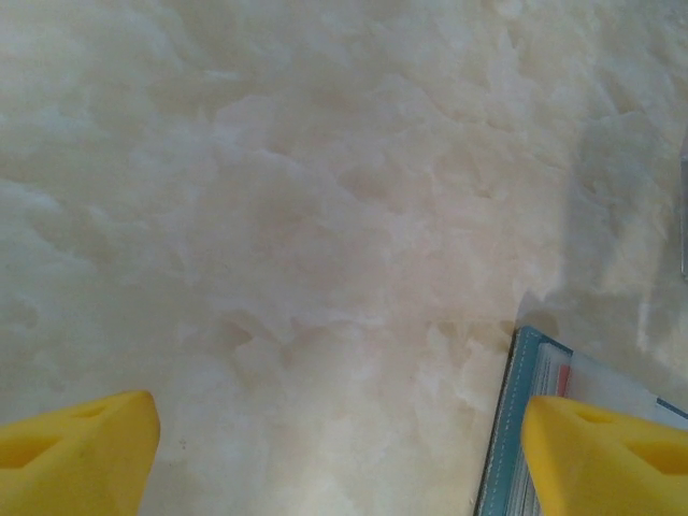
Is the camera more than 42 centimetres away from the spot at pixel 625,225? No.
Which lies at a shorter distance from the camera: the spot at pixel 249,445 or the spot at pixel 434,358? The spot at pixel 249,445.
What distance separates the spot at pixel 428,476 from the camera? Roughly is fine. ~17 centimetres.
